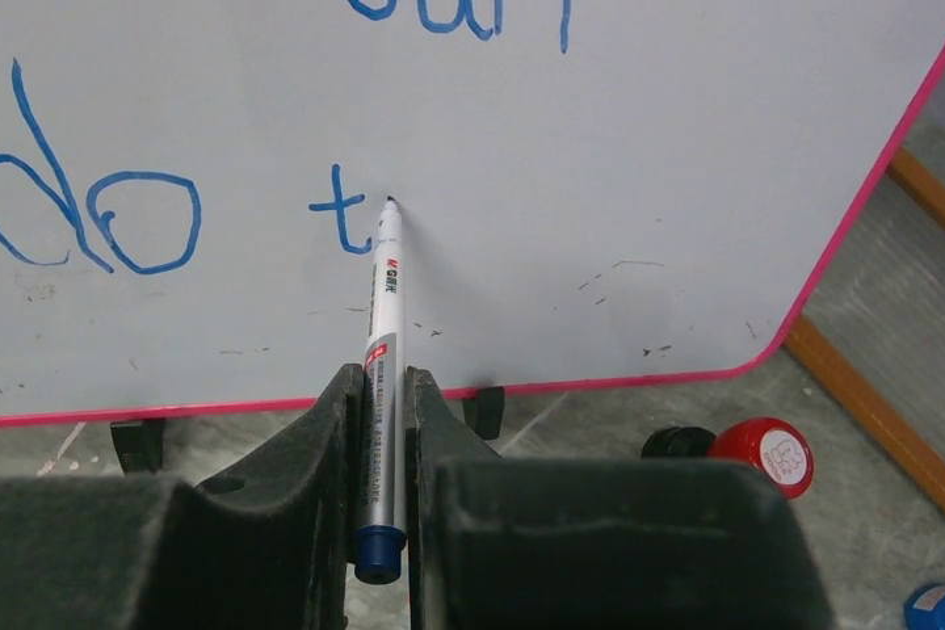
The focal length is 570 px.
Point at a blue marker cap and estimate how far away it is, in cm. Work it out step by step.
Position in the image: (379, 538)
Edge pixels: (379, 584), (381, 525)
Apparent size = √((381 − 379)² + (584 − 525)²) = 59 px
Real size ≈ 1.0 cm
Depth = focal length × real size ÷ apparent size = 570 × 1.0 ÷ 59 = 9.7 cm
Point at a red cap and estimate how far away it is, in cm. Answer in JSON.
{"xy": [763, 442], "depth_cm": 23.9}
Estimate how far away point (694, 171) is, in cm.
22.3
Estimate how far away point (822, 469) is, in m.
0.326
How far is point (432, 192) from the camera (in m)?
0.209
